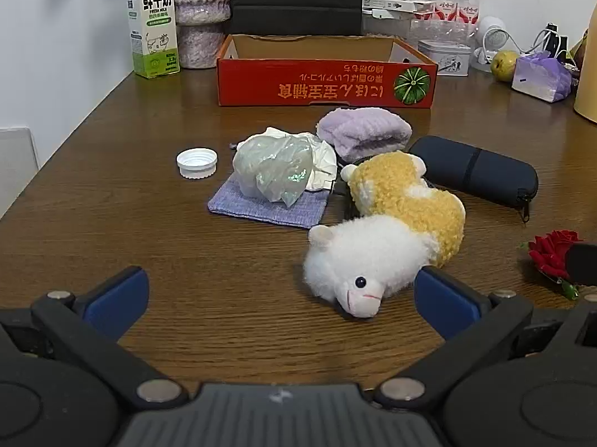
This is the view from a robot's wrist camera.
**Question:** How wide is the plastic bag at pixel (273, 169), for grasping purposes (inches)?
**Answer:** 2.6 inches

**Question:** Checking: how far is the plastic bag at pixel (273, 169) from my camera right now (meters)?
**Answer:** 0.337 meters

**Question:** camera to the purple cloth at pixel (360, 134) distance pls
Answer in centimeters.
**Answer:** 40.2 centimeters

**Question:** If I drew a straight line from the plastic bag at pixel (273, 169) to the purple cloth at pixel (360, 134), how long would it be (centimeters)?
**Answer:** 11.2 centimeters

